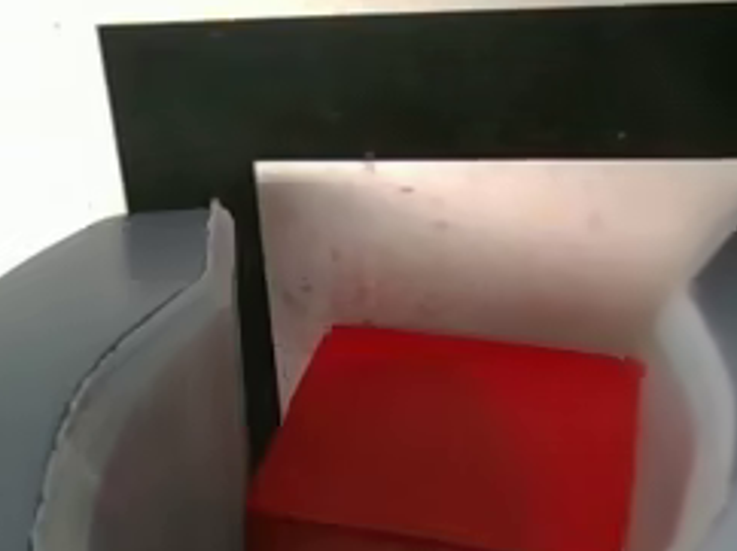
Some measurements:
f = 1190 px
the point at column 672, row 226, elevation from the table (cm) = 0.0
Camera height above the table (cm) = 13.6
